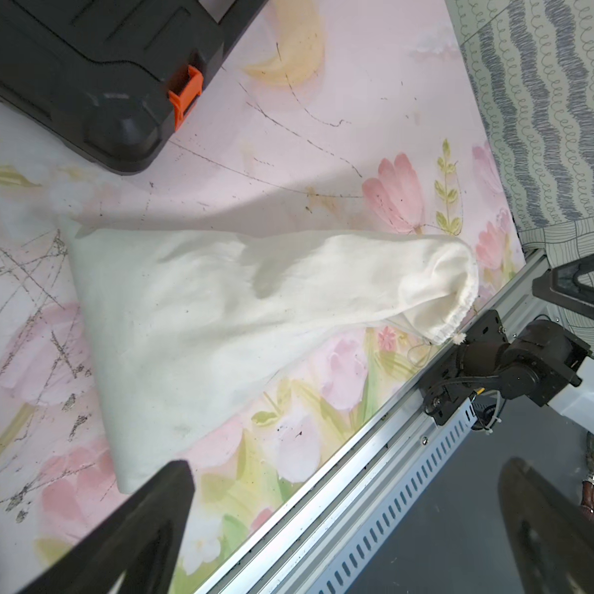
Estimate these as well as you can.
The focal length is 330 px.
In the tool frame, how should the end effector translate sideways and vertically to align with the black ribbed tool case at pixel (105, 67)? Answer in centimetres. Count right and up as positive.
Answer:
-15.4, 11.1
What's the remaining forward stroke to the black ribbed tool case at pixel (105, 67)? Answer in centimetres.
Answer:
19.0
